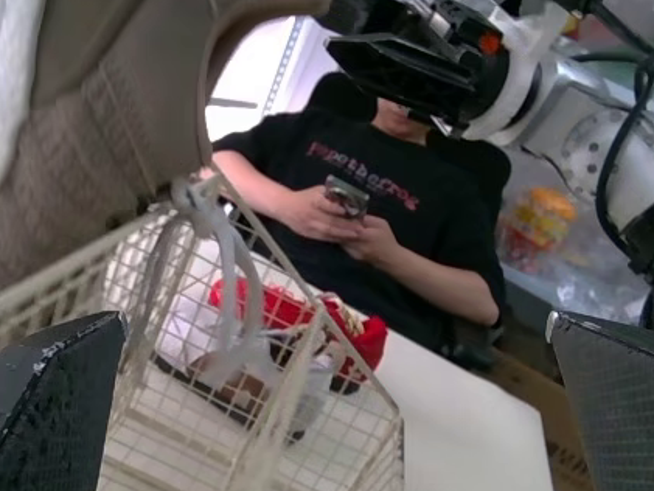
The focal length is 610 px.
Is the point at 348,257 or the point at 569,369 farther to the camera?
the point at 348,257

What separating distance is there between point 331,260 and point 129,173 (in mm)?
846

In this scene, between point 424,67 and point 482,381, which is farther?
point 482,381

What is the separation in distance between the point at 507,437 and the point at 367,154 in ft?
2.173

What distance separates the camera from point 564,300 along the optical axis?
4.659ft

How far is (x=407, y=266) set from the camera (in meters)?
1.041

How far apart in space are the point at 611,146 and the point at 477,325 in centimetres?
75.5

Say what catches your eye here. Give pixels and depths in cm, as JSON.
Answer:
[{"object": "seated person", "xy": [406, 222], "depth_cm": 112.7}]

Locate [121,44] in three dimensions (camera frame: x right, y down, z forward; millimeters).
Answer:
(-55, -54, 163)

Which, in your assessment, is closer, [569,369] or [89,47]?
[569,369]

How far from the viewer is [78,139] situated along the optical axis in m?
0.169

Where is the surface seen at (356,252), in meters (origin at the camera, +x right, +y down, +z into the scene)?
(0.048, 0.012, 1.025)

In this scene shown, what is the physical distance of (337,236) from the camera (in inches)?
39.78

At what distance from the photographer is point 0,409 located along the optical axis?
6.2 centimetres

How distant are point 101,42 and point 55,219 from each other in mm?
54

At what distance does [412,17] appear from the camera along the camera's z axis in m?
0.350

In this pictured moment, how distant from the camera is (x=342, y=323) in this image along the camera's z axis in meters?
0.513

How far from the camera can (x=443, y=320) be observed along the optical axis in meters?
1.089
